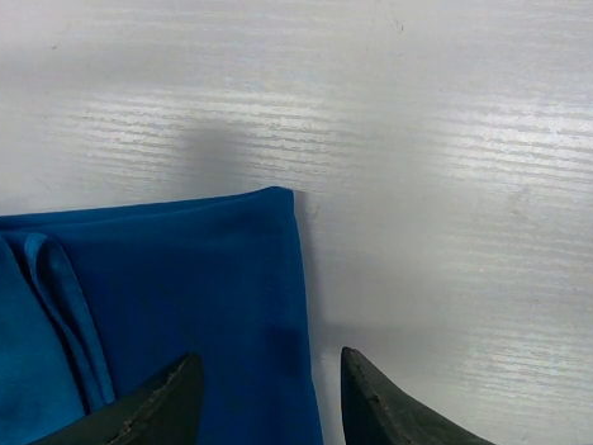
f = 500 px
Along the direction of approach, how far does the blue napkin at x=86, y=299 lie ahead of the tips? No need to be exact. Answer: 5 cm
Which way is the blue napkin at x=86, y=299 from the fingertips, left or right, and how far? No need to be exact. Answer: 8 cm left
